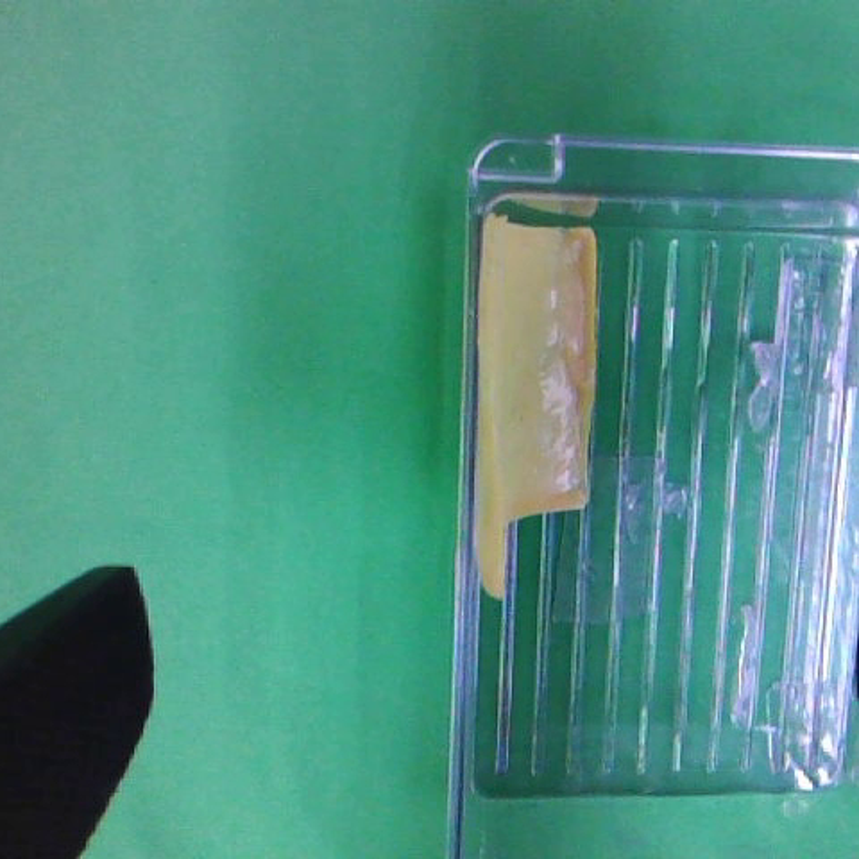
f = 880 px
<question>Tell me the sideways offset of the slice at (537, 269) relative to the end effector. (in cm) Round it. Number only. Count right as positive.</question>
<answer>+1</answer>
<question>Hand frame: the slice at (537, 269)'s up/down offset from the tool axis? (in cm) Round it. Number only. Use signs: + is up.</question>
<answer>+2</answer>
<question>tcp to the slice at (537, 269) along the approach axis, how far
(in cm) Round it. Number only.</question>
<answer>13</answer>
